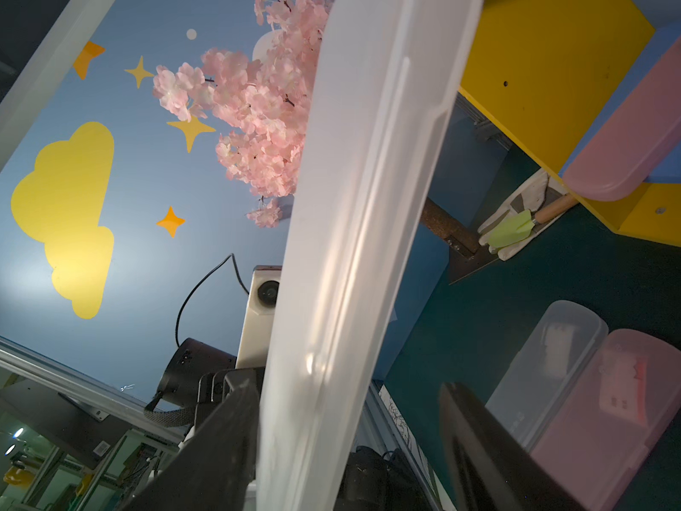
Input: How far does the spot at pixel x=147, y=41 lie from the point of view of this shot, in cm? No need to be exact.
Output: That's 59 centimeters.
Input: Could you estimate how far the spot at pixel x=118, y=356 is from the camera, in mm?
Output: That's 673 millimeters.
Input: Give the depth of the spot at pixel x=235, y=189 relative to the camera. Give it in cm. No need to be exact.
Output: It's roughly 67 centimeters from the lens.
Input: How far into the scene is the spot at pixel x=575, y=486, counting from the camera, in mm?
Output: Close to 322 millimeters.
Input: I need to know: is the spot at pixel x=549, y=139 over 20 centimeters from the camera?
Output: Yep.
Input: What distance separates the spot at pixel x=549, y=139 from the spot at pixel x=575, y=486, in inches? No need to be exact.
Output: Around 15 inches, point to point.
